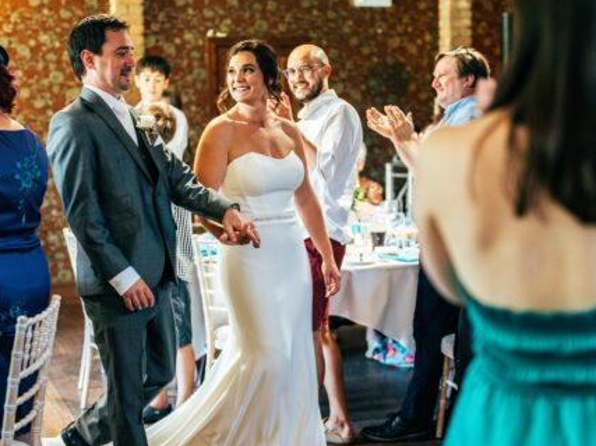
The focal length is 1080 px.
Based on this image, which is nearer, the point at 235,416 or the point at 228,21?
the point at 235,416

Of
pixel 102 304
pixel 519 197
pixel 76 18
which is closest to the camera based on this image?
pixel 519 197

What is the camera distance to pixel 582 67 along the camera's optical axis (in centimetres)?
140

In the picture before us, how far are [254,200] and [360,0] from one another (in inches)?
274

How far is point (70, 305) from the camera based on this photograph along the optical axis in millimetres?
9388

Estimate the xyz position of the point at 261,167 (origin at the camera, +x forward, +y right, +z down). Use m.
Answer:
(4.12, -0.14, -0.21)

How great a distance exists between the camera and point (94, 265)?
3.41 metres

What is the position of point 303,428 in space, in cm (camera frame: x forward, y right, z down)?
(420, 2, 81)

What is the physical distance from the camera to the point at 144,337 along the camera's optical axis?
139 inches

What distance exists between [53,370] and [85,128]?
346 cm

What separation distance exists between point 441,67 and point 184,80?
5907 millimetres

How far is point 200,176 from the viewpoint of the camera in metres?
4.14

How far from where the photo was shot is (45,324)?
9.93ft

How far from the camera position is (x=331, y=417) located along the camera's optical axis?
492 centimetres

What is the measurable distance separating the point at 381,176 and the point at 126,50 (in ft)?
24.5

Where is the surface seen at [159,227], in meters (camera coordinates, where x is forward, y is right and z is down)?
(3.53, -0.45, 0.02)

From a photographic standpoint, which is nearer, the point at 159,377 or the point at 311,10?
the point at 159,377

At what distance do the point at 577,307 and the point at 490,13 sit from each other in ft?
33.3

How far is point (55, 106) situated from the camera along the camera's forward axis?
9.77 metres

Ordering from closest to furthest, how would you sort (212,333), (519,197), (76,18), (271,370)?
(519,197) → (271,370) → (212,333) → (76,18)

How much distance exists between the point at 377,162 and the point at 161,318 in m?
7.42

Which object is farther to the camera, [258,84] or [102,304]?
[258,84]

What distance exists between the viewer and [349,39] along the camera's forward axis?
1075 cm
